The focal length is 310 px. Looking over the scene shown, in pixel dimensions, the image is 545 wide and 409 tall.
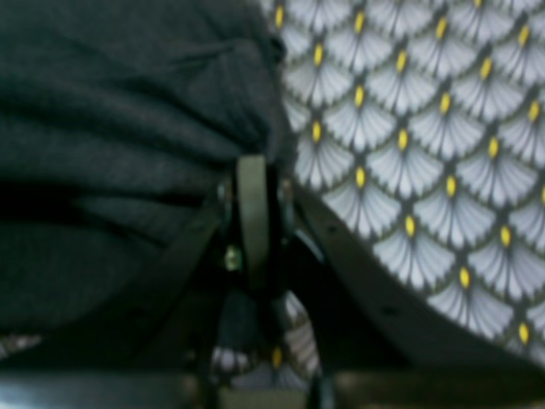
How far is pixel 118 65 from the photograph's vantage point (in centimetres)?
12.8

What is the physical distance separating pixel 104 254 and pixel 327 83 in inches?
4.81

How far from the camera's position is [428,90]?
146 mm

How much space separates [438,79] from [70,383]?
0.170 metres

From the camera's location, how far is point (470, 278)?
0.428 ft

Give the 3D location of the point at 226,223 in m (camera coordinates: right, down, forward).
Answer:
(-0.014, 0.006, 0.093)

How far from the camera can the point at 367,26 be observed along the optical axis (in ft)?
0.500

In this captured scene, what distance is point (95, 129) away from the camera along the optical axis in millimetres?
121

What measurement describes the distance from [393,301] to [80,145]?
0.122 metres

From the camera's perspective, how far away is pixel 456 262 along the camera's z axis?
132 millimetres

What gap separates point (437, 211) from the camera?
0.135 meters

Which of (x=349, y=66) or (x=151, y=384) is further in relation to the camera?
(x=349, y=66)

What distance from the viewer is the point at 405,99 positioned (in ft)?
0.476

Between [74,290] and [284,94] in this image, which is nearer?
[74,290]

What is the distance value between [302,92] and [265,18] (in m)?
0.044

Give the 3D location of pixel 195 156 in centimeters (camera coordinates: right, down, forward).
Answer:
(-3.1, -1.9, 12.3)

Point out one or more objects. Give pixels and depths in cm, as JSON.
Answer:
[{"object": "bunched T-shirt", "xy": [72, 142], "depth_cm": 12.0}]
